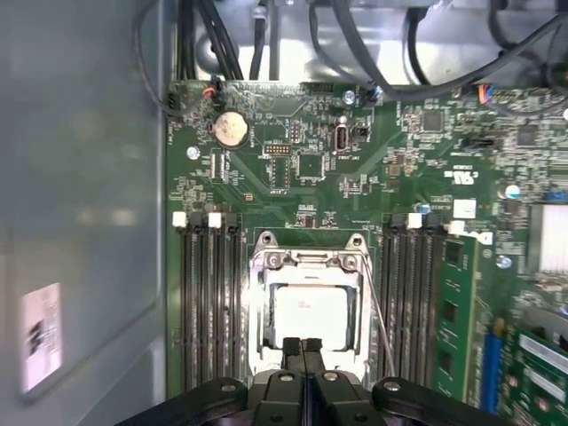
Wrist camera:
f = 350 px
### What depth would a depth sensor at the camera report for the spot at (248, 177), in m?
0.218 meters

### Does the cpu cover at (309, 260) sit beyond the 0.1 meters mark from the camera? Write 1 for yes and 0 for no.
1

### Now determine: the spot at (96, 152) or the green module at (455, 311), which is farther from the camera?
the green module at (455, 311)

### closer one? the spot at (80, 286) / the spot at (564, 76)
the spot at (80, 286)

